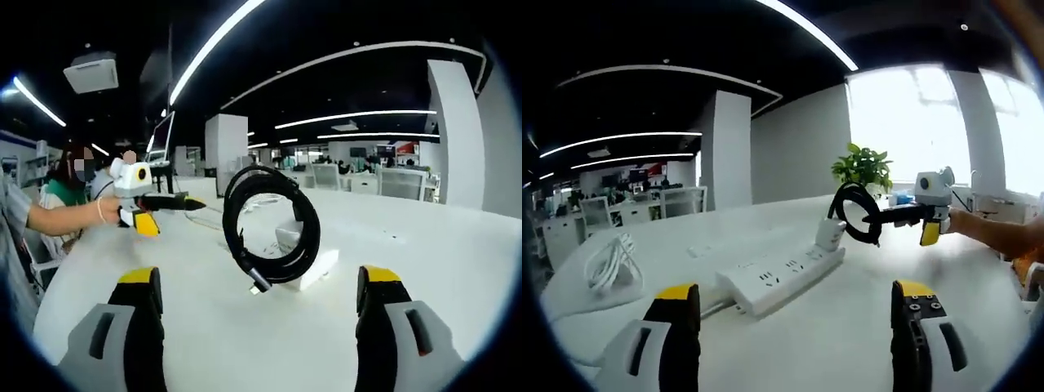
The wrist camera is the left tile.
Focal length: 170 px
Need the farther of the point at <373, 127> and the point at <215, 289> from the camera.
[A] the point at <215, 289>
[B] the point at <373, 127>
[B] the point at <373, 127>
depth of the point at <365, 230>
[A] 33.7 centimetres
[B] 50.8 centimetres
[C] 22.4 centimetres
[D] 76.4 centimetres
[A] 33.7 centimetres
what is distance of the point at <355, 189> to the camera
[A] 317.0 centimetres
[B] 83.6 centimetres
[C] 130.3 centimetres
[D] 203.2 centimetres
[D] 203.2 centimetres
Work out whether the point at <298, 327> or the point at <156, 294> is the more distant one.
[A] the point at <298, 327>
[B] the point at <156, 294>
[A] the point at <298, 327>
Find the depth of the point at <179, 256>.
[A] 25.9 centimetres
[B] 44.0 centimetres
[A] 25.9 centimetres
